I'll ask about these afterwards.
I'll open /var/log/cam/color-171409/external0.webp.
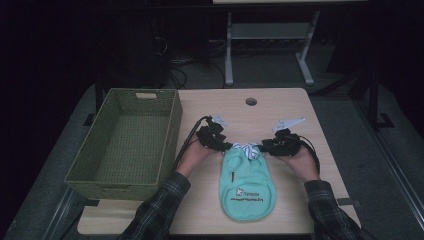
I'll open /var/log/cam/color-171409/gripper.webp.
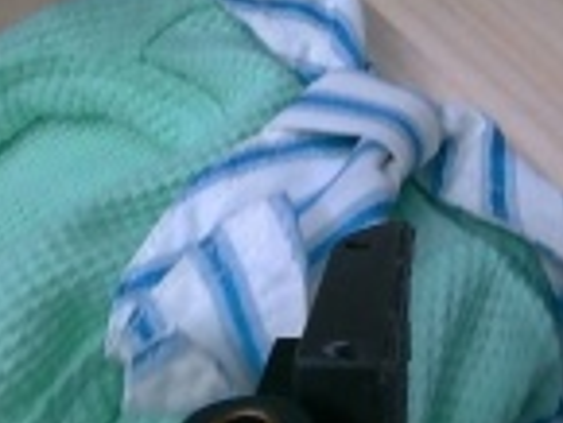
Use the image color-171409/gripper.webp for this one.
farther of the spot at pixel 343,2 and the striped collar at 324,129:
The spot at pixel 343,2.
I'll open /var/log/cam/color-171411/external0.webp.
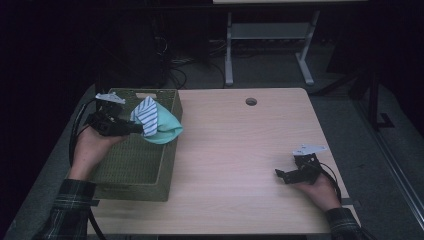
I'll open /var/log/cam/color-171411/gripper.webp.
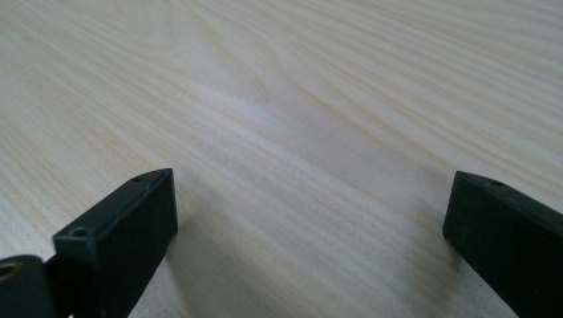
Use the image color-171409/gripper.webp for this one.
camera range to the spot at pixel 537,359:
5 in.
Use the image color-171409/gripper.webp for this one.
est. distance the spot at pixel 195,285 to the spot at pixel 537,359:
2 in.
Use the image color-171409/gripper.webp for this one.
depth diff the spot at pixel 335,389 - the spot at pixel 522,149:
-4 in.
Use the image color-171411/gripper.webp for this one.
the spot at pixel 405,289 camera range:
4 in.
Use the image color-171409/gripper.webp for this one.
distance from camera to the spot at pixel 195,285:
4 in.
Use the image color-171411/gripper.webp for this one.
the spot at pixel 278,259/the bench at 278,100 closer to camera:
The spot at pixel 278,259.
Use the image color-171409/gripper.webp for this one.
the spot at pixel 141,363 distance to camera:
4 in.
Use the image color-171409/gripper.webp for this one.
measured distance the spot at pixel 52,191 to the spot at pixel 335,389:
4 in.
